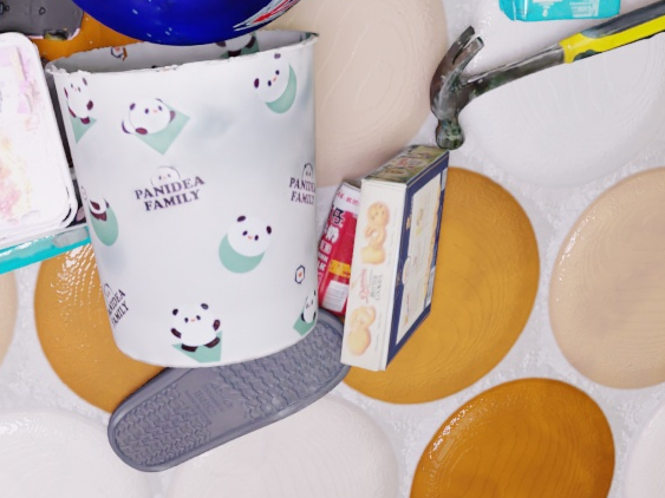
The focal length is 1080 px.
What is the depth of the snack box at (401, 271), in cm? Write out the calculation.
Opposite edges: (407, 147), (380, 371)
Real span across the line of sight: about 21.9 cm
Apparent span = sqrt((407 - 380)^2 + (371 - 147)^2) = 226 px
Distance = focal length * real span / apparent span = 1080 * 21.9 / 226 = 104.7 cm
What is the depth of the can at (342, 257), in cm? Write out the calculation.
Opposite edges: (348, 180), (331, 313)
Real span across the line of sight: about 13.5 cm
Apparent span = sqrt((348 - 331)^2 + (313 - 180)^2) = 134 px
Distance = focal length * real span / apparent span = 1080 * 13.5 / 134 = 108.8 cm
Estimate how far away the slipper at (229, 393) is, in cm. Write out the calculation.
Opposite edges: (110, 445), (342, 342)
Real span across the line of sight: about 25.6 cm
Apparent span = sqrt((342 - 110)^2 + (445 - 342)^2) = 254 px
Distance = focal length * real span / apparent span = 1080 * 25.6 / 254 = 108.9 cm
